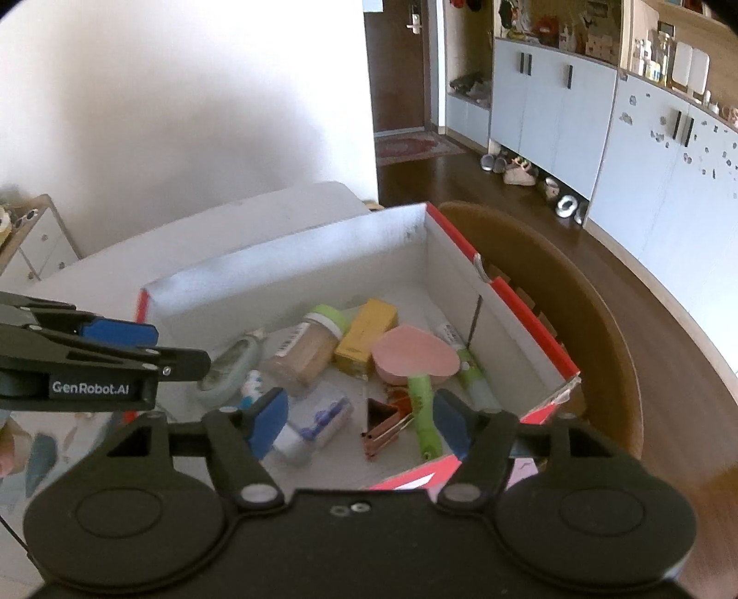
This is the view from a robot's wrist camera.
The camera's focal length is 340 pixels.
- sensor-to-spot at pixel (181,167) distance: 0.971 m.
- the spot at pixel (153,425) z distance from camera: 0.073 m.
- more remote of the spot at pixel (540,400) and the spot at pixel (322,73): The spot at pixel (322,73).
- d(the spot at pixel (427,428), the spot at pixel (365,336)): 0.096 m.
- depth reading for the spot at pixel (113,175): 0.875 m.
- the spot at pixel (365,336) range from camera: 0.284 m.
